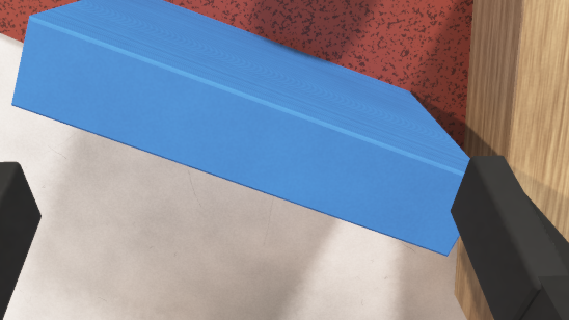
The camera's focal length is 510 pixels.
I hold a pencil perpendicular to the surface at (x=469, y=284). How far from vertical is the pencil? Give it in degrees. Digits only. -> 90
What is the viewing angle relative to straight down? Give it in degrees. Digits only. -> 23
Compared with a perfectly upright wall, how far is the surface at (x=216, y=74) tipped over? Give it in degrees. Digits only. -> 0
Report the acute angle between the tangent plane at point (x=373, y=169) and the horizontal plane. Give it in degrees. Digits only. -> 0
